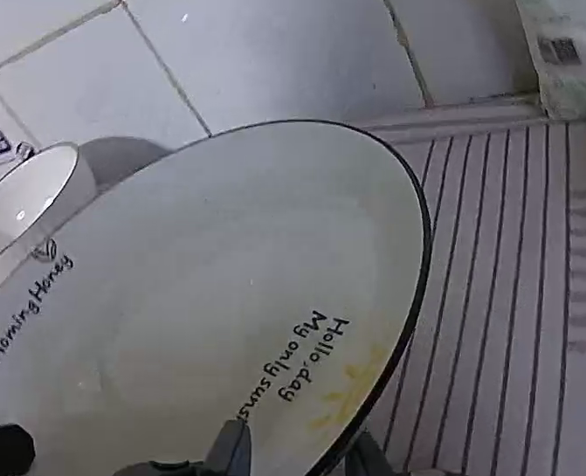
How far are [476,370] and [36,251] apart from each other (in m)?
0.176

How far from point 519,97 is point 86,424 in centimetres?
26.9

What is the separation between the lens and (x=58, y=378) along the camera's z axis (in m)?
0.214

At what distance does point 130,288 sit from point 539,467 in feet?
0.505

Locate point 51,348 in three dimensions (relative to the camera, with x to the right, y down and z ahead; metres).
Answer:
(-0.088, 0.039, 0.223)

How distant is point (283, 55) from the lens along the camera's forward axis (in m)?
0.372

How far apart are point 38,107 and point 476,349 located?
14.56 inches

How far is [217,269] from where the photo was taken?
0.220 m

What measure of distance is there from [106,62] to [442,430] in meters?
0.321

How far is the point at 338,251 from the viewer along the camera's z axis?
19.1 cm

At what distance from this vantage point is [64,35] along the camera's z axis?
398 mm

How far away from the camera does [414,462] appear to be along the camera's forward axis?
206mm

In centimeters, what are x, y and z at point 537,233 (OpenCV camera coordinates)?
(10.0, -0.3, 25.4)

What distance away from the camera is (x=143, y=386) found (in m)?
0.201

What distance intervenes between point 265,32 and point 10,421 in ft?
0.832

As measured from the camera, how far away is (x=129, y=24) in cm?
38.1

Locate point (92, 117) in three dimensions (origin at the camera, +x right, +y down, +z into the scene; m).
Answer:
(-0.144, -0.088, 0.448)

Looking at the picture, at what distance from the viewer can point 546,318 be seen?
223 millimetres
